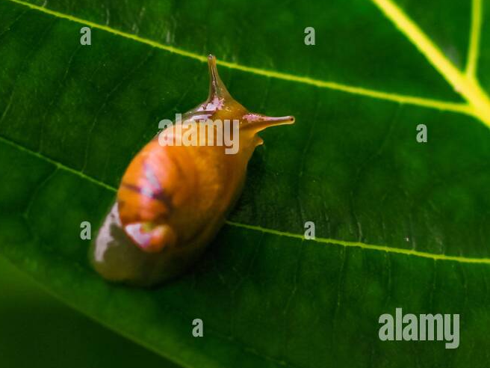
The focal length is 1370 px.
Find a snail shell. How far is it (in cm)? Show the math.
Pixel: (178, 191)
Endpoints: (114, 280), (241, 105)
Apparent size = √((241 − 114)² + (280 − 105)²) = 216 px
Physical size ≈ 1.2 cm
Depth = focal length × physical size / apparent size = 1370 × 1.2 / 216 = 7.6 cm
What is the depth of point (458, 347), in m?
0.075
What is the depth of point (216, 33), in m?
0.079
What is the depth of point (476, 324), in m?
0.076
